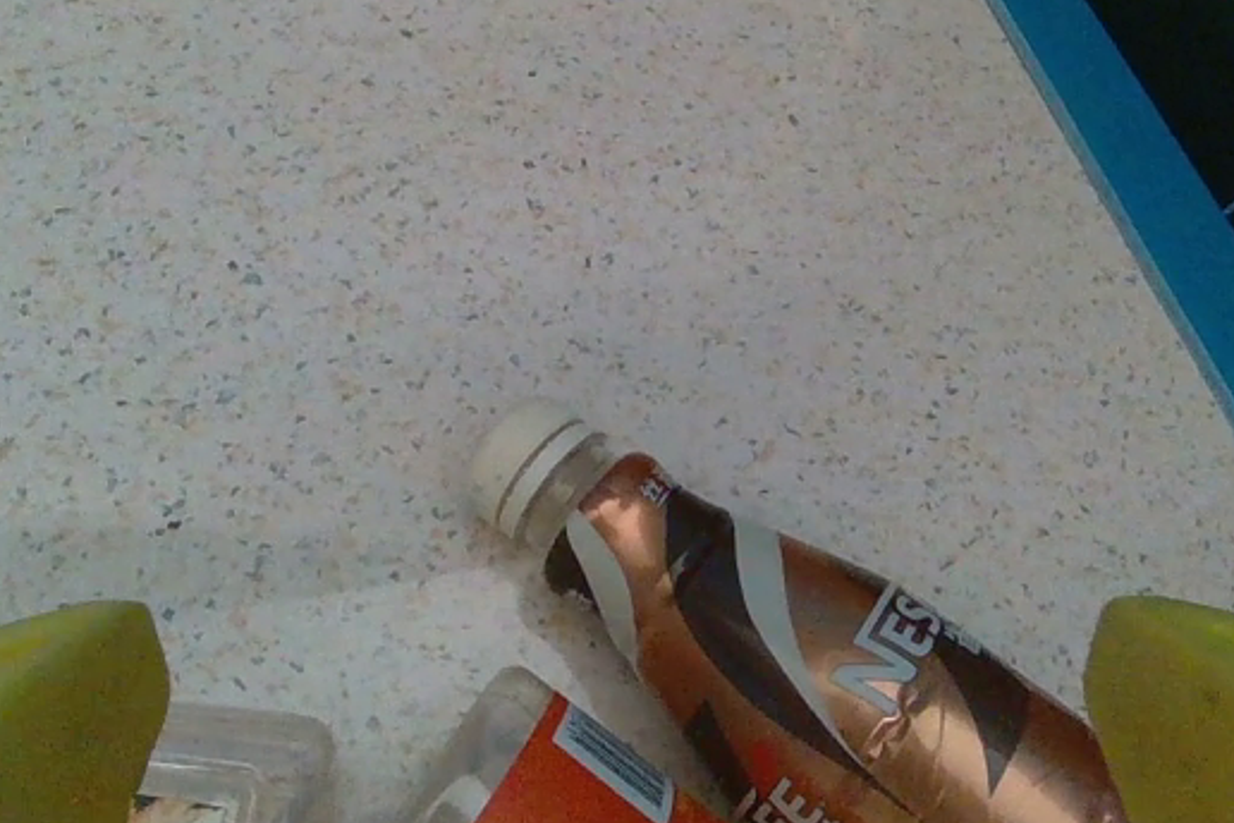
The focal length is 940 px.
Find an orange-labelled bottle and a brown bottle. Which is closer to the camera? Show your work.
Orange-labelled bottle: at (630, 805), depth ≈ 15.6 cm
Brown bottle: at (845, 649), depth ≈ 17.7 cm
Comparison: 15.6 < 17.7
Answer: orange-labelled bottle
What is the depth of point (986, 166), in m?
0.338
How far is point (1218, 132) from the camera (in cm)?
36.5
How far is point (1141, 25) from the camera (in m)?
0.397
